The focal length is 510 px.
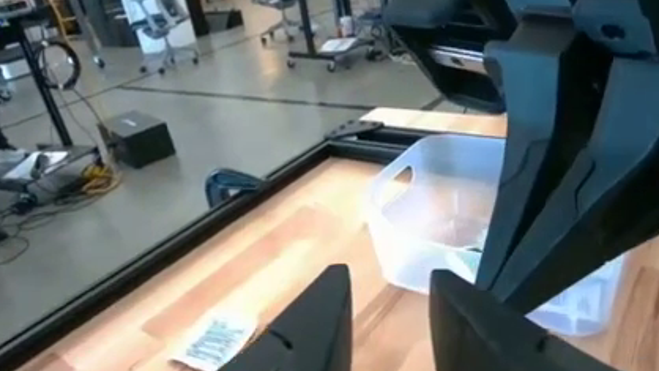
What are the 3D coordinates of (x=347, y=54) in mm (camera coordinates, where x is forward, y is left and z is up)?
(4390, -160, 1114)

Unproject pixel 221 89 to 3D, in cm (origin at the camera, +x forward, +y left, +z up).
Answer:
(443.6, 91.9, 82.1)

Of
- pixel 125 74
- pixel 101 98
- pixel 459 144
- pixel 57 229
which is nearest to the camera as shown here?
pixel 459 144

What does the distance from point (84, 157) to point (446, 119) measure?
9.315ft

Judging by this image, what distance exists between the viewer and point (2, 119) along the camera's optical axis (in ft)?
13.112

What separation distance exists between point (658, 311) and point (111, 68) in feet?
17.565

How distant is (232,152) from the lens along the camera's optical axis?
3.109 m

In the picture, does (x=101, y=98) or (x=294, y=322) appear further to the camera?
(x=101, y=98)

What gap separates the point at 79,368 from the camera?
1.312ft

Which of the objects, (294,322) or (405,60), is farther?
(405,60)

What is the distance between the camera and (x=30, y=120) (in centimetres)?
386.5

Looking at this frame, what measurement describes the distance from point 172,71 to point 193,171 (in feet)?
8.556

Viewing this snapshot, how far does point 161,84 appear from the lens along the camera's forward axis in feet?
15.901

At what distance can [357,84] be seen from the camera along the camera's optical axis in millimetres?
3913

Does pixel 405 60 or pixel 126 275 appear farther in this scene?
pixel 405 60

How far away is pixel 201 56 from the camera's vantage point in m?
5.403

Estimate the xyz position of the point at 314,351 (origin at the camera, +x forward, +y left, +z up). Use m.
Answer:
(0.069, 0.002, -0.022)

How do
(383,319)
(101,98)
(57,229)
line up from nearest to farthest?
(383,319)
(57,229)
(101,98)

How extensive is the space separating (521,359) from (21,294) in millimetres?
2463

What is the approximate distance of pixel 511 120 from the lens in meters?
0.154

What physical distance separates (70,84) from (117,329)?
3.297 meters

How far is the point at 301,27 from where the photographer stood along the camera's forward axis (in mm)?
4513

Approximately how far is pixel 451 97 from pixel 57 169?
10.382ft
